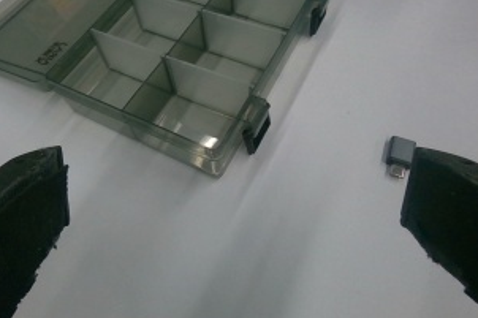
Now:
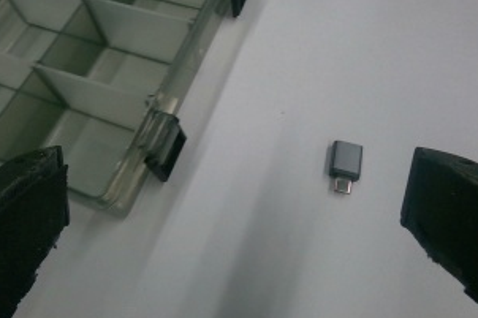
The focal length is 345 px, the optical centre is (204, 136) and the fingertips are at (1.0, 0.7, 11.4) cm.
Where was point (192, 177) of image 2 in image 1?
[272, 154]
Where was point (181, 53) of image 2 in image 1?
[275, 57]
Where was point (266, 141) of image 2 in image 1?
[334, 132]
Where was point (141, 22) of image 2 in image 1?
[242, 33]
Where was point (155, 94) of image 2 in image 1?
[257, 82]
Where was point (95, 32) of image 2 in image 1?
[200, 38]
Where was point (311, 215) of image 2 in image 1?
[369, 192]
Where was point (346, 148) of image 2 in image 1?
[402, 142]
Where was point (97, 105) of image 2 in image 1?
[202, 91]
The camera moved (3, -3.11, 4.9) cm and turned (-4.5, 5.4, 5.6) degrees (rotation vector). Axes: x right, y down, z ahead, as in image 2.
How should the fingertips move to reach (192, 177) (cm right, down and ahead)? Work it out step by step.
In image 1: (272, 154)
Lens distortion: small
Without the rotation = (272, 154) rotated by (4.5, -5.4, -5.6) degrees = (239, 122)
Disparity in y = 122 − 177 = -55 px
Pixels from centre = 122 − 136 = -14 px
Depth = (focal length × move down − pixels from centre × move ahead) / disparity = (345 × (-3.11) − (-14) × 4.9) / (-55) = (-1072.95 − (-68.6)) / (-55) = -1004.35 / (-55) = 18.3 cm
Right of the camera = (x − centre x) × depth / focal length = (192 − 204) × 18.3 / 345 = -0.6 cm
Down from the camera = (y − centre y) × depth / focal length = (177 − 136) × 18.3 / 345 = 2.2 cm
From the fingertips = (right, down, depth) − fingertips = (-0.6, 2.2, 18.3) − (1.0, 0.7, 11.4) = (-1.6, 1.5, 6.9) cm
Would closing now pinch that exact spot? no
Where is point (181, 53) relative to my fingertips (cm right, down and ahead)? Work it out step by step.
In image 1: (275, 57)
Lens distortion: small
Without the rotation = (275, 57) rotated by (4.5, -5.4, -5.6) degrees = (233, 24)
Disparity in x = 233 − 181 = 52 px
Pixels from centre = 233 − 204 = 29 px
Depth = (focal length × move right − pixels from centre × move ahead) / disparity = (345 × 3 − 29 × 4.9) / 52 = (1035 − 142.1) / 52 = 892.9 / 52 = 17.2 cm
Right of the camera = (x − centre x) × depth / focal length = (181 − 204) × 17.2 / 345 = -1.1 cm
Down from the camera = (y − centre y) × depth / focal length = (53 − 136) × 17.2 / 345 = -4.1 cm
From the fingertips = (right, down, depth) − fingertips = (-1.1, -4.1, 17.2) − (1.0, 0.7, 11.4) = (-2.1, -4.8, 5.8) cm
Would closing now pinch that exact spot? no
